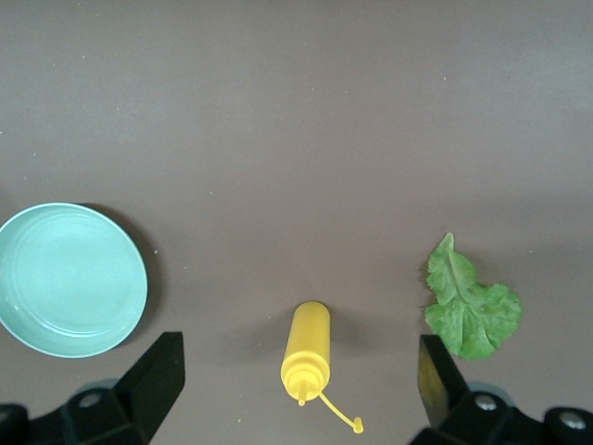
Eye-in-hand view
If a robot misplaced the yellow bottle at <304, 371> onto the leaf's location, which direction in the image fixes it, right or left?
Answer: Left.
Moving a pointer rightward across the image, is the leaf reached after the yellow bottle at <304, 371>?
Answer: Yes.
